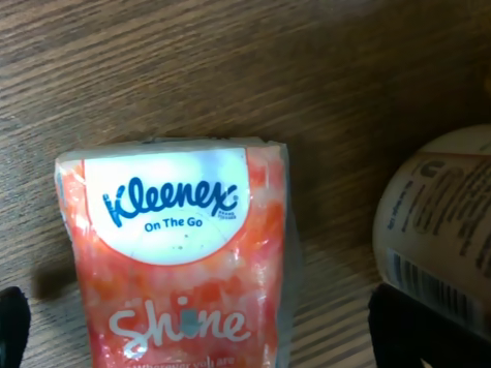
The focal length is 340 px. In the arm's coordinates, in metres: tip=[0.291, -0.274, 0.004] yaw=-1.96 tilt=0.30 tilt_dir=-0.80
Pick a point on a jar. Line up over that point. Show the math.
Jar: at (449, 238)
Where the gripper would land: (198, 306)
Error right in the image ≈ 0.058 m
Error up in the image ≈ 0.025 m
Image right, in the arm's axes = (cos(yaw), sin(yaw)) = (cos(-1.96), sin(-1.96)) = (-0.379, -0.925)
Image up, in the arm's axes = (-sin(yaw), cos(yaw)) = (0.925, -0.379)
Move = error right × image right + error up × image up = 0.058 × (-0.379, -0.925) + 0.025 × (0.925, -0.379) = (0.001, -0.063) m
Goal = tip + move = (0.291, -0.274) + (0.001, -0.063) = (0.292, -0.337) m
Distance to move = √(0.001² + (-0.063)²) = 0.063 m
Already lined up (within 0.02 m)? 0.063 ≥ 0.02, so no
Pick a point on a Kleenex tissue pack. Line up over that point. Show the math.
Kleenex tissue pack: at (179, 257)
Where the gripper would land: (198, 306)
Error right in the image ≈ -0.006 m
Error up in the image ≈ 0.020 m
Image right, in the arm's axes = (cos(yaw), sin(yaw)) = (cos(-1.96), sin(-1.96)) = (-0.379, -0.925)
Image up, in the arm's axes = (-sin(yaw), cos(yaw)) = (0.925, -0.379)
Move = error right × image right + error up × image up = -0.006 × (-0.379, -0.925) + 0.020 × (0.925, -0.379) = (0.021, -0.002) m
Goal = tip + move = (0.291, -0.274) + (0.021, -0.002) = (0.312, -0.276) m
Distance to move = √(0.021² + (-0.002)²) = 0.021 m
Already lined up (within 0.02 m)? 0.021 ≥ 0.02, so no
